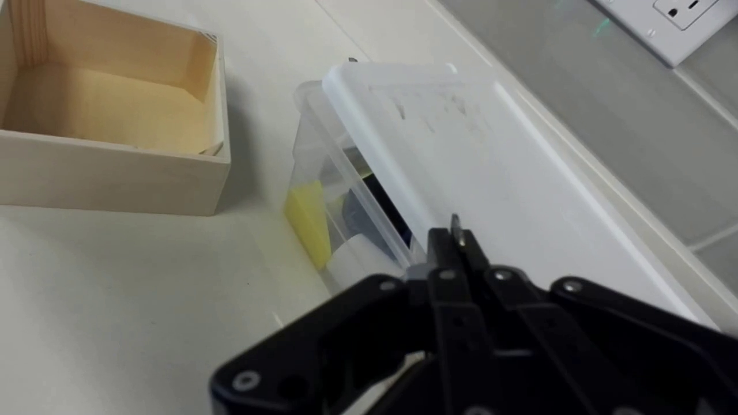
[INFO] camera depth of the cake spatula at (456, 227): 0.170 m
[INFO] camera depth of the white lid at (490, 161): 0.300 m
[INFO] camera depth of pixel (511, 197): 0.287 m
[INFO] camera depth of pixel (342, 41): 0.528 m
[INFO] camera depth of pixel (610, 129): 0.414 m
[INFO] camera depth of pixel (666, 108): 0.379 m
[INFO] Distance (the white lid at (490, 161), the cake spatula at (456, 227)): 0.145 m
